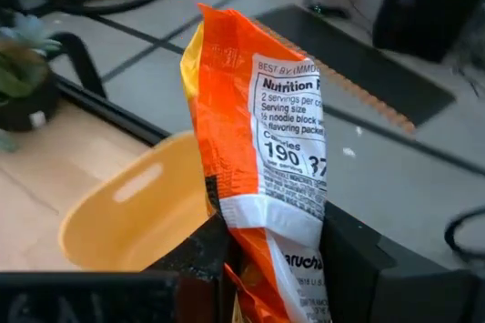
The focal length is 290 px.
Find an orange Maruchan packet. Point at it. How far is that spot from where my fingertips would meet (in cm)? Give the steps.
Where the fingertips would meet: pixel (270, 210), depth ≈ 10.9 cm
Orange Maruchan packet: pixel (263, 132), depth ≈ 8.3 cm
Forward = object depth - fingertip depth = 8.3 - 10.9 = -2.6 cm
Right of the fingertips ≈ -0.5 cm
Down from the fingertips ≈ -2.6 cm
Straight-line distance = √(forward² + right² + down²) = √((-2.6)² + (-0.5)² + (-2.6)²) = 3.7 cm
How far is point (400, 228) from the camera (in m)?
1.186
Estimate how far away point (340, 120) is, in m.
1.570
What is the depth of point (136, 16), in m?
2.252
